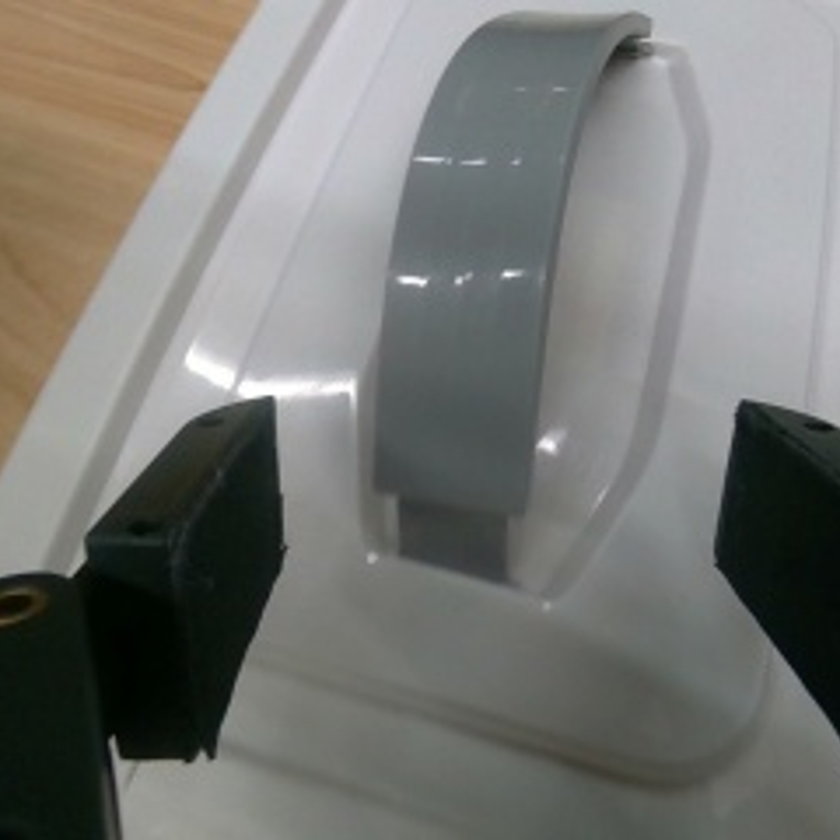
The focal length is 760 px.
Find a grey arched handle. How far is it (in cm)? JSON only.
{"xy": [470, 271], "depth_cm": 10.6}
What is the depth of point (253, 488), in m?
0.088
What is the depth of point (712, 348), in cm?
13.6
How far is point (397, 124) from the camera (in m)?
0.171
